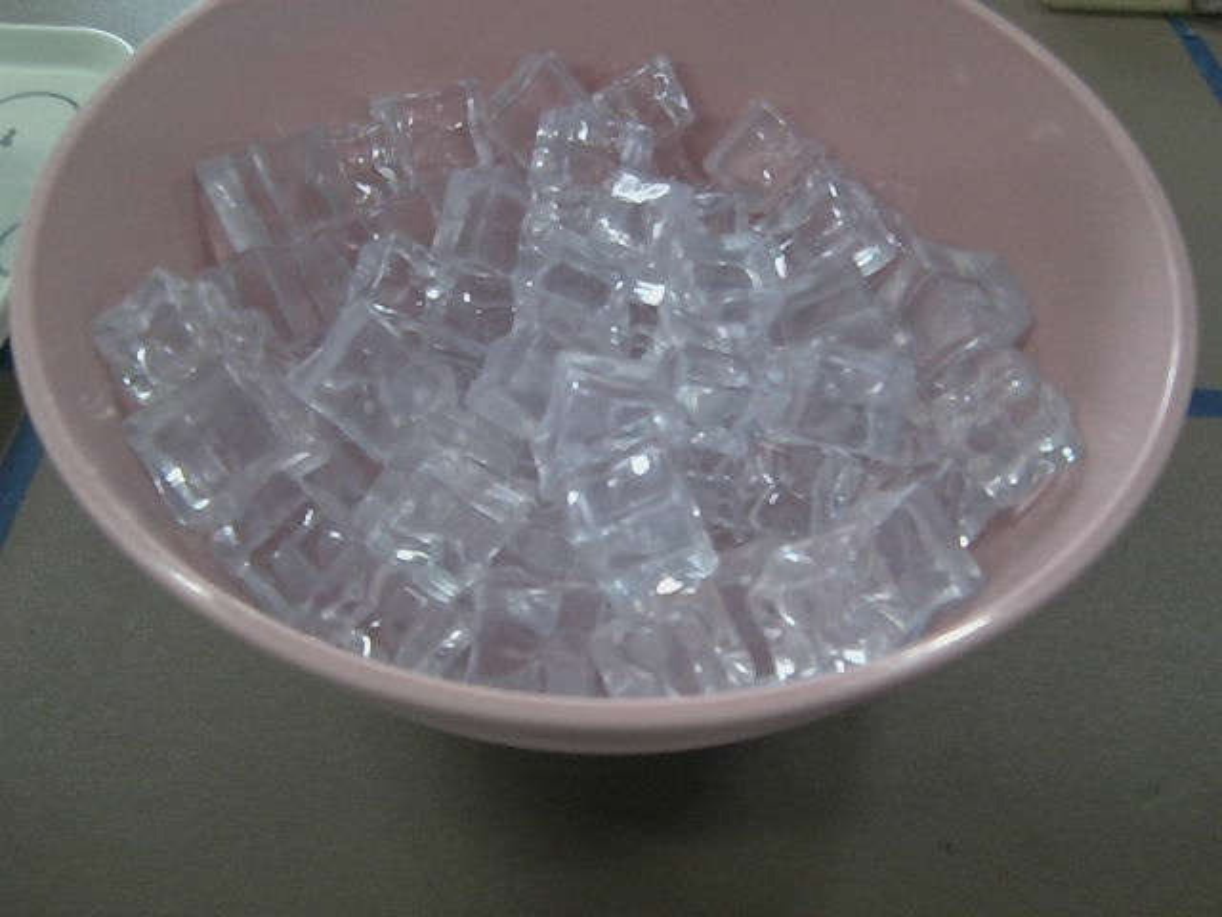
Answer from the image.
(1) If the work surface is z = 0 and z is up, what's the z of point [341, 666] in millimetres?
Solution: 98 mm
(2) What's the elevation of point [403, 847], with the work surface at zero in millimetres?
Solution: 0 mm
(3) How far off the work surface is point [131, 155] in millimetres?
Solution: 88 mm
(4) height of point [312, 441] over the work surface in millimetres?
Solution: 66 mm
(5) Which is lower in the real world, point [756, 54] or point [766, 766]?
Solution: Point [766, 766]
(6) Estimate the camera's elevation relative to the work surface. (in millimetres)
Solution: 201 mm
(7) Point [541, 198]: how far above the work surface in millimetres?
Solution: 55 mm
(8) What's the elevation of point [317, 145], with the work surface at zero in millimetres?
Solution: 71 mm
